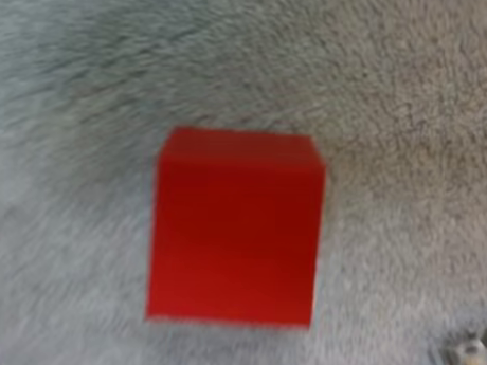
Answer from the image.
Guess how far the red cube is from the lens. I need it in centimeters. 15
What's the grasp width for the red cube? I need it in centimeters. 4
